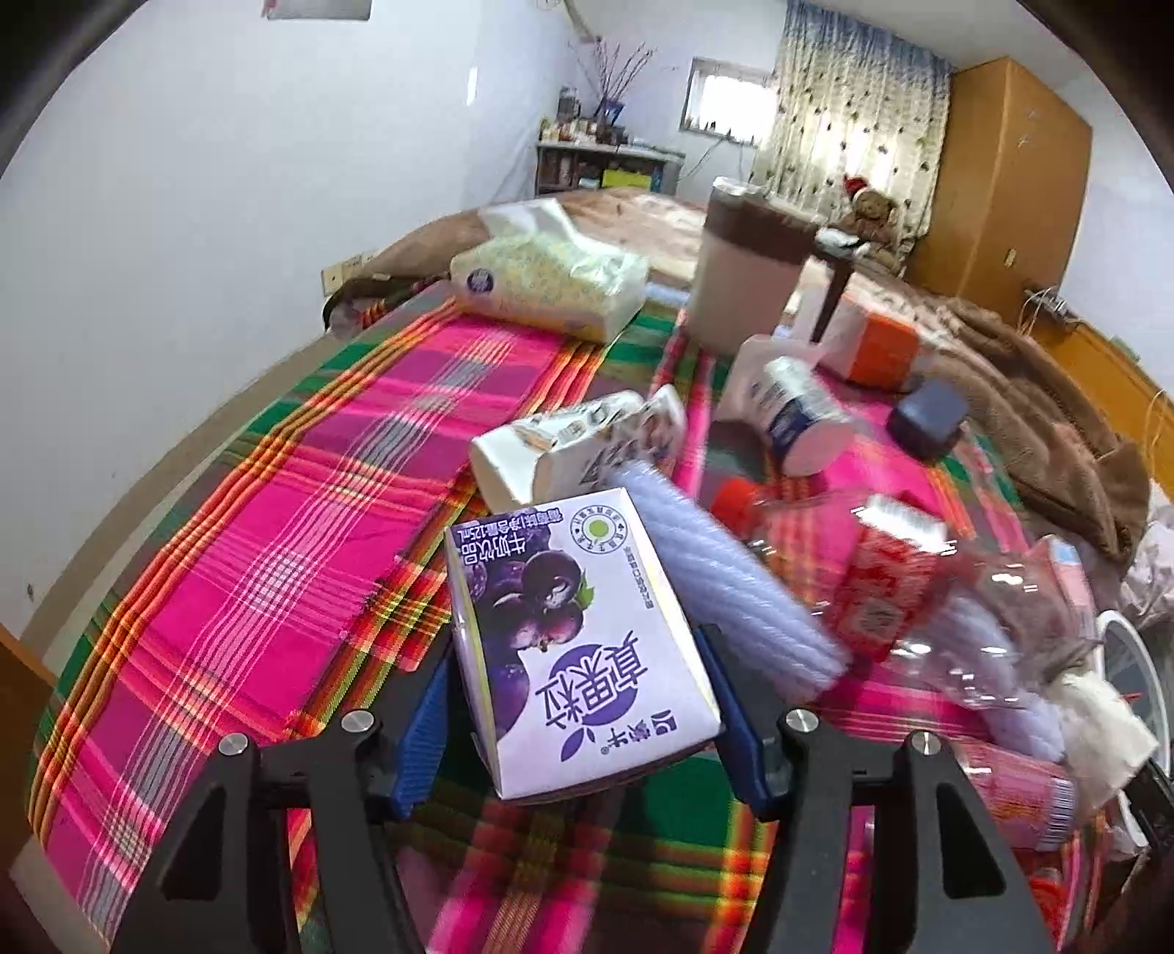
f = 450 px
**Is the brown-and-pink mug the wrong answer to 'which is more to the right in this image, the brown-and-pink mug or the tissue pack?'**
no

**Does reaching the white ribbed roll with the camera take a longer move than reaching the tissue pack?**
no

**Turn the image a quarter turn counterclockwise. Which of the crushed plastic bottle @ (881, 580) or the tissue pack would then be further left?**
the tissue pack

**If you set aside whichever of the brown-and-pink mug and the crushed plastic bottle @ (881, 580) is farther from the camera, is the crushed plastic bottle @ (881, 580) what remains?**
yes

